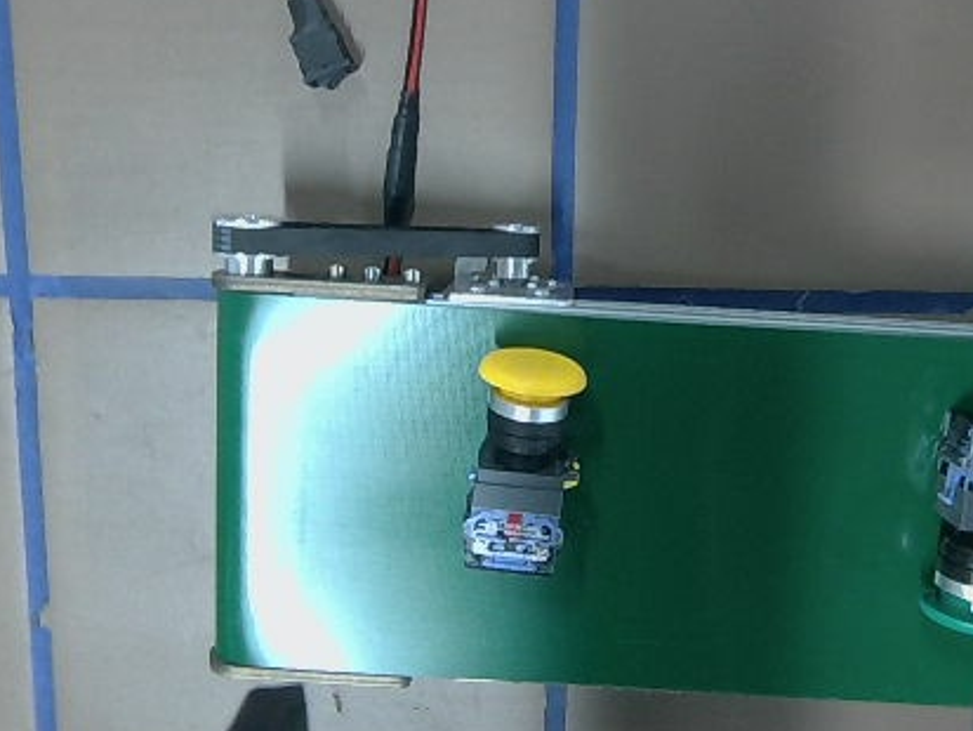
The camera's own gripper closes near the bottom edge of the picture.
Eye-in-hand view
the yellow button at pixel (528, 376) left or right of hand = Left.
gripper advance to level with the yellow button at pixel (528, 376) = 246 mm.
